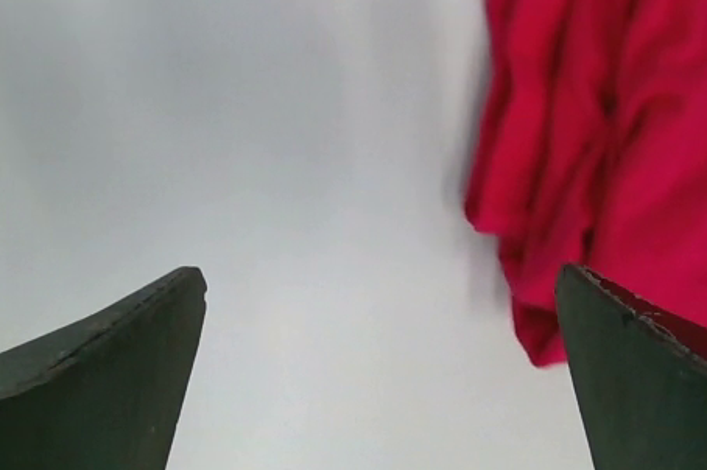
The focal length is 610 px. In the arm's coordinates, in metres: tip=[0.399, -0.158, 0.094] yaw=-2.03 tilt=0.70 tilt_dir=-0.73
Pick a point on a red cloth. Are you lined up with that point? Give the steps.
Red cloth: pixel (679, 143)
Spot straight below the gripper: (331, 207)
Gap right in the image ≈ 0.110 m
Gap up in the image ≈ 0.025 m
Image right, in the arm's axes = (cos(yaw), sin(yaw)) = (cos(-2.03), sin(-2.03)) = (-0.443, -0.896)
Image up, in the arm's axes = (-sin(yaw), cos(yaw)) = (0.896, -0.443)
Move = gap right × image right + gap up × image up = 0.110 × (-0.443, -0.896) + 0.025 × (0.896, -0.443) = (-0.026, -0.110) m
New position = tip + move = (0.399, -0.158) + (-0.026, -0.110) = (0.373, -0.268) m
Length of the move = √((-0.026)² + (-0.110)²) = 0.113 m
Lined up (within 0.02 m)? 0.113 ≥ 0.02, so no
